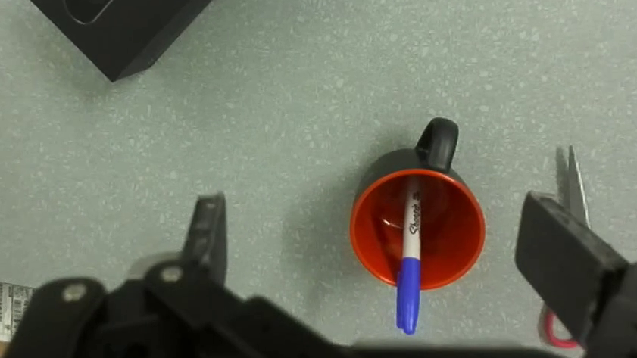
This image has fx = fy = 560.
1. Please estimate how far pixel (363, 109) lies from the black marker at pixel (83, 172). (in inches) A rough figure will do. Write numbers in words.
black marker not found
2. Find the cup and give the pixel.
(460, 224)
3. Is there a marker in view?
yes
